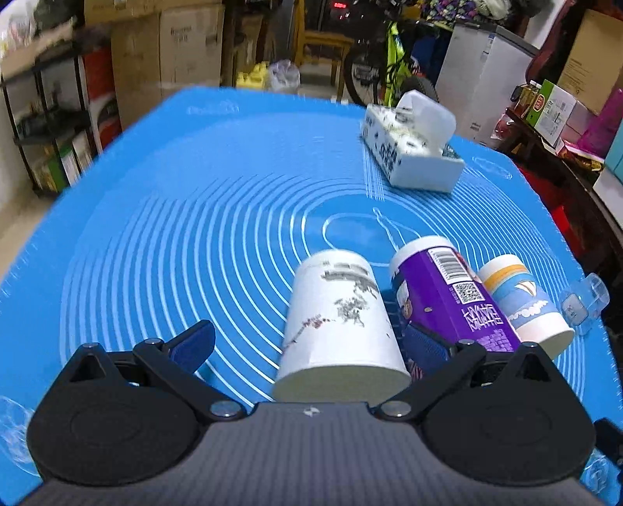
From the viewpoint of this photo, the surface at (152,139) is 32 centimetres away.
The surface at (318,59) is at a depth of 213 centimetres.
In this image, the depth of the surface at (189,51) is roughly 74 centimetres.
